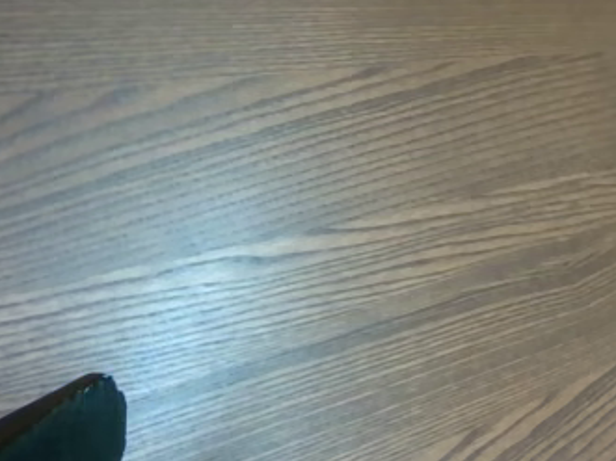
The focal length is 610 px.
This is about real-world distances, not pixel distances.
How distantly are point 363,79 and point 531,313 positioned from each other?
22.8 centimetres

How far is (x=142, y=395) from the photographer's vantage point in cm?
36.6

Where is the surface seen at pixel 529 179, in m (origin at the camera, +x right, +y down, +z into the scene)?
(0.190, -0.044, 0.496)

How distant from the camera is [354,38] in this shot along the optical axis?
478mm

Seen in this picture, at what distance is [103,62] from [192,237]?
0.421 ft

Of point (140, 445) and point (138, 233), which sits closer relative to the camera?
point (140, 445)

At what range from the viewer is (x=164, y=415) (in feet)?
1.20

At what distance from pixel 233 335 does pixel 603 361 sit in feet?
0.98

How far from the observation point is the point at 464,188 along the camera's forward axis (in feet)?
1.55

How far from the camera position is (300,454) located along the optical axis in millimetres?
382

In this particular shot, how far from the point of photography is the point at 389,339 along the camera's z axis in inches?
16.52

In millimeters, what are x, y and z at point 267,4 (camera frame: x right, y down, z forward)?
(-30, -172, 462)

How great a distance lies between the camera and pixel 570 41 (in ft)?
1.84

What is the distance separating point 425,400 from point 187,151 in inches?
9.12

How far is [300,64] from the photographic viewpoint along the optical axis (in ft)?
1.50

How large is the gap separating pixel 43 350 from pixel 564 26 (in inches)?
20.53

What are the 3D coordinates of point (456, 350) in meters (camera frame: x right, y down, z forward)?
(0.108, 0.087, 0.432)

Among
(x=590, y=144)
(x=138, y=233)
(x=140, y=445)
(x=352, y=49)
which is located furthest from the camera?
(x=590, y=144)

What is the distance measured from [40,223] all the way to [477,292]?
29.3cm

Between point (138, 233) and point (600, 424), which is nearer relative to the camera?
point (138, 233)

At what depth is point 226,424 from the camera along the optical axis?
37.5 centimetres

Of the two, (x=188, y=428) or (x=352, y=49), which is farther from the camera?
(x=352, y=49)

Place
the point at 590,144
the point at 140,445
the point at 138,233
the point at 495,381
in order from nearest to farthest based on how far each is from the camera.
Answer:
the point at 140,445 < the point at 138,233 < the point at 495,381 < the point at 590,144
